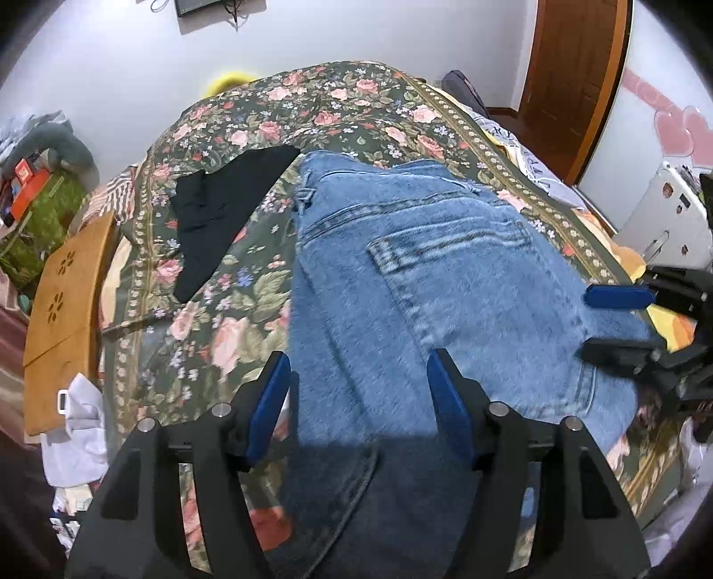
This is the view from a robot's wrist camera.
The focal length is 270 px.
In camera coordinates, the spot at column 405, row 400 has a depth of 11.0cm.
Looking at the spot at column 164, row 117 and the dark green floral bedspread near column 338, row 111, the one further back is the spot at column 164, row 117.
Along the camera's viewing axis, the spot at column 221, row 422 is 6.6cm out.
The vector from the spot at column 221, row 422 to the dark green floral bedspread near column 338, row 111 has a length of 58.4cm.
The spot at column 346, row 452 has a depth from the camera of 10.5cm.
